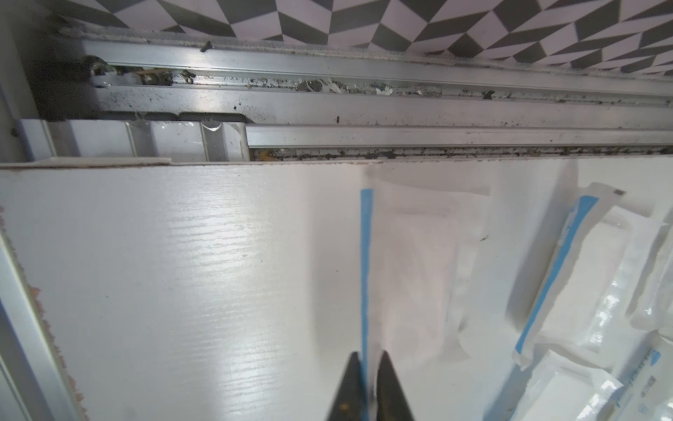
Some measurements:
range to the point at <589, 323> (inches) = 7.0
distance from camera to the point at <535, 248> (inches) = 6.2
the point at <222, 334> distance to camera (inches) = 4.9
larger camera distance the point at <306, 283> or the point at <470, 131> = point at <470, 131>
